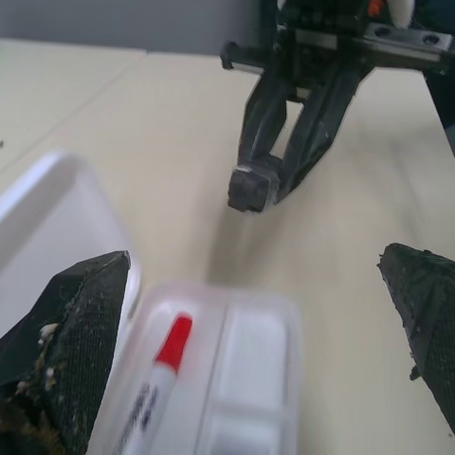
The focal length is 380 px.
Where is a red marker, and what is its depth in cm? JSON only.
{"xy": [146, 412], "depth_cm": 16.1}
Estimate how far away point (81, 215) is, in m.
0.171
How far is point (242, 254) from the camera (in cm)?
24.8
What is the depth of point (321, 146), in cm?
15.2
